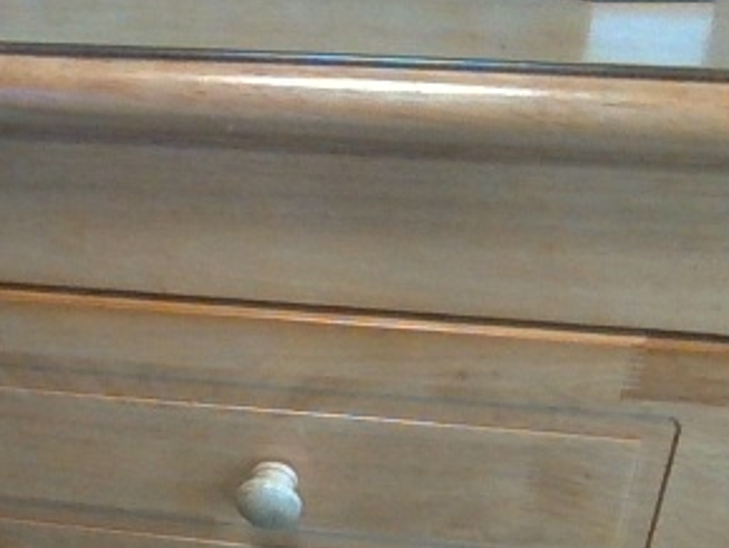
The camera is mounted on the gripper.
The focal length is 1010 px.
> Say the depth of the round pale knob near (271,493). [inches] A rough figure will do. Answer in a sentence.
The z-distance from the camera to the round pale knob near (271,493) is 15 inches.
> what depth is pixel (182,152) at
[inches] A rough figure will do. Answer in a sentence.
Along the camera's viewing axis, pixel (182,152) is 13 inches out.
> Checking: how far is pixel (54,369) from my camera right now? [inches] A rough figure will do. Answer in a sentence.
The distance from the camera to pixel (54,369) is 15 inches.
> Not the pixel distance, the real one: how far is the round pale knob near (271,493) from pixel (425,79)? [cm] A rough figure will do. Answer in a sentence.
The vector from the round pale knob near (271,493) to pixel (425,79) has a length of 17 centimeters.
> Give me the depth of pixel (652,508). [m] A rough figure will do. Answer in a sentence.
Pixel (652,508) sits 0.40 meters from the camera.
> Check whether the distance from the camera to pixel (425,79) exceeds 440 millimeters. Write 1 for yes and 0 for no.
0
